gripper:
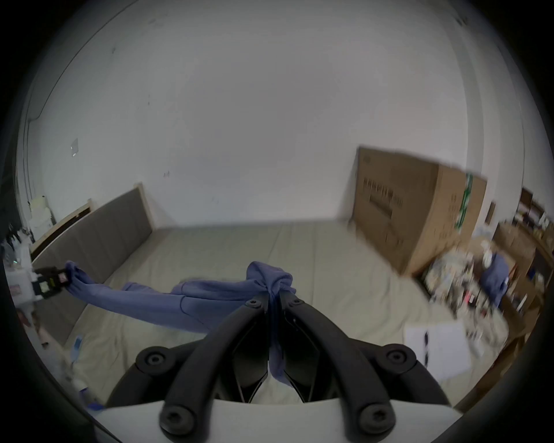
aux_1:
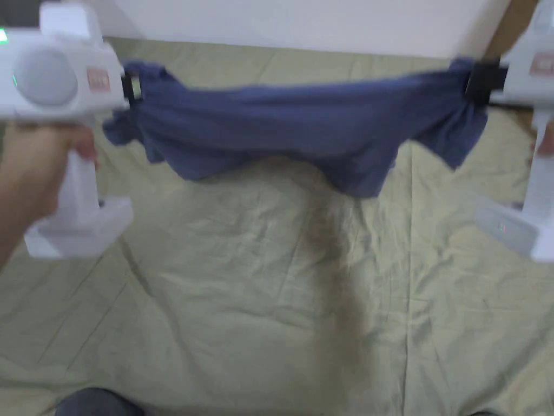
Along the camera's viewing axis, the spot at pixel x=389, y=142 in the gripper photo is 683 mm out.
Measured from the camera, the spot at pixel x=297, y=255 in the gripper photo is 681 mm away.
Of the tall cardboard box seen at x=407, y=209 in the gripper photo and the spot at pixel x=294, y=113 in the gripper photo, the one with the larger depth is the spot at pixel x=294, y=113 in the gripper photo.
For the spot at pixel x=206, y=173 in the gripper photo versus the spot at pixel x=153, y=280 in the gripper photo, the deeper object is the spot at pixel x=206, y=173 in the gripper photo.
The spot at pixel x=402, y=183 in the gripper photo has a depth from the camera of 473 mm.
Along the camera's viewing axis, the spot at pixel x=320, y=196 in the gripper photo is 873 mm out.
